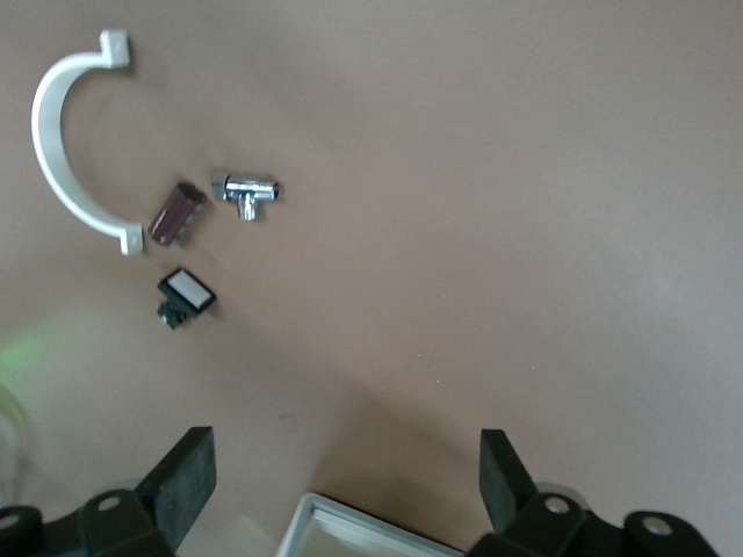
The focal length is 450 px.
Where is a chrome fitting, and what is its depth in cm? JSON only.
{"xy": [246, 190], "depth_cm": 40.6}
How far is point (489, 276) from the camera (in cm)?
41.7
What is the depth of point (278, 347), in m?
0.486
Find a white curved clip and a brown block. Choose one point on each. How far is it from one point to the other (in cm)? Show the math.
White curved clip: at (49, 152), depth ≈ 42.8 cm
Brown block: at (177, 215), depth ≈ 42.3 cm
Difference in the image plane ≈ 14.0 cm
Depth difference = 42.8 - 42.3 = 0.5 cm
Total distance = √(difference in the image plane² + depth difference²) = √(14.0² + 0.5²) = 14.0 cm
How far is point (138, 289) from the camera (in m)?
0.488
